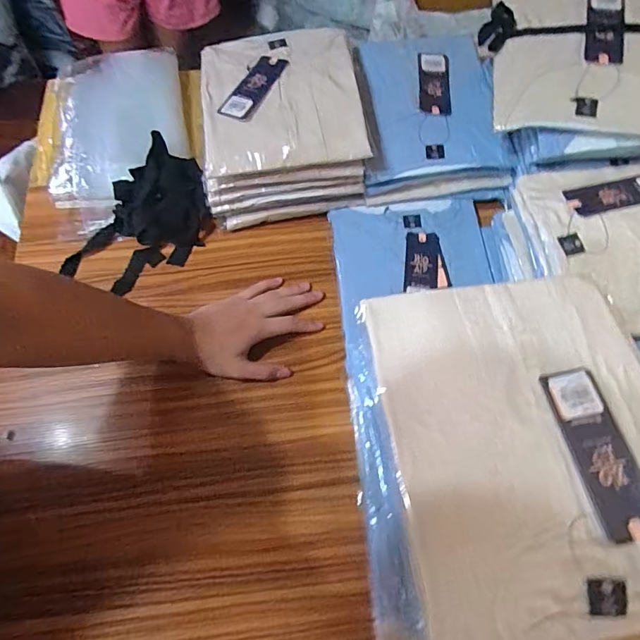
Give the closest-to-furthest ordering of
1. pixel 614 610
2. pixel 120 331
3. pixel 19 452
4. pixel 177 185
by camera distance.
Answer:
pixel 614 610
pixel 120 331
pixel 19 452
pixel 177 185

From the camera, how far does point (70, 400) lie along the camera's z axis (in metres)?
0.566

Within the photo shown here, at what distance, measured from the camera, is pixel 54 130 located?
2.334 feet

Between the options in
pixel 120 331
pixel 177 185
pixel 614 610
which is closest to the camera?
pixel 614 610

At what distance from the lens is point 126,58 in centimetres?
71.6

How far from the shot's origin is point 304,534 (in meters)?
0.510

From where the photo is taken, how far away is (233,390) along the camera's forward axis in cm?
57.4

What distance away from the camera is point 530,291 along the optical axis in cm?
39.4

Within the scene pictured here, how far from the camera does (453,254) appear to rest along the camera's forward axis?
0.629 m

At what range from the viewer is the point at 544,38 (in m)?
0.566

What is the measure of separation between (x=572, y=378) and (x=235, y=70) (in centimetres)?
56.2

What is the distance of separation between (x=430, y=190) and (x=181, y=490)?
0.513m

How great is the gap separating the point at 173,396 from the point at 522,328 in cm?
40.9

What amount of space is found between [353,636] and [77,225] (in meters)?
0.630

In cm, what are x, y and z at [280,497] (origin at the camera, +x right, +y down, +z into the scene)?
(-4.6, 20.3, 52.4)

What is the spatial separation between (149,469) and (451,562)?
36.9cm

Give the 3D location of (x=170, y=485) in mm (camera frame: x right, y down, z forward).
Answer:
(-173, 191, 528)

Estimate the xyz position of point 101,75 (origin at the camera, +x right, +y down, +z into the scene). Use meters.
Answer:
(-0.346, -0.387, 0.723)

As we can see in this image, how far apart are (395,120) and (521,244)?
24.9 cm

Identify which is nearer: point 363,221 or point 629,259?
point 629,259

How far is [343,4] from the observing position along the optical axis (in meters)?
1.332

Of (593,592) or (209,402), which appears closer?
(593,592)

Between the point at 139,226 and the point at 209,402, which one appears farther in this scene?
the point at 139,226
